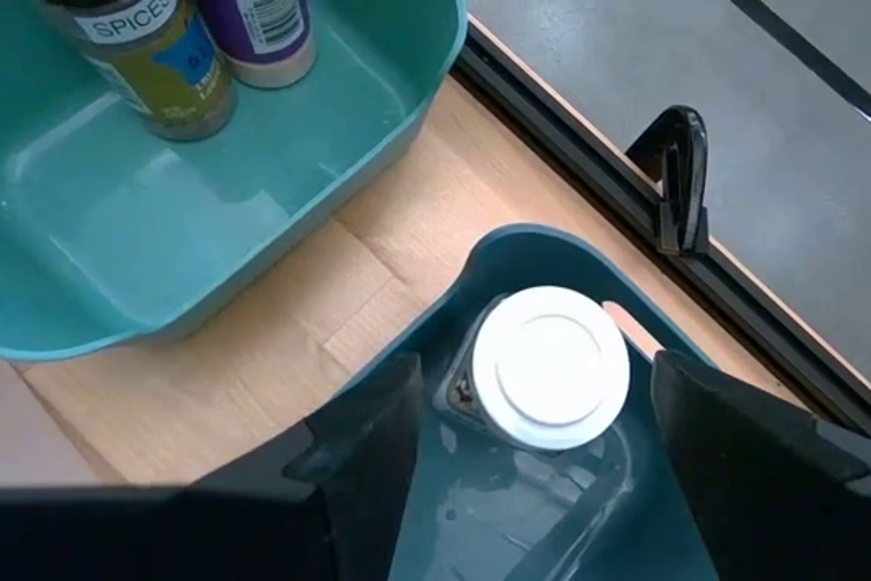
* **L/R of the dark teal bin @ <437, 307> w.r.t. gripper:** left
* **the white-lidded jar @ <552, 363> lateral displacement from the fingertips:** right by 0.8 centimeters
* **TCP to the white-lidded jar @ <552, 363> along tool axis:** 3.2 centimeters
* **remaining stroke from the gripper tips to the dark teal bin @ <437, 307>:** 9.0 centimeters
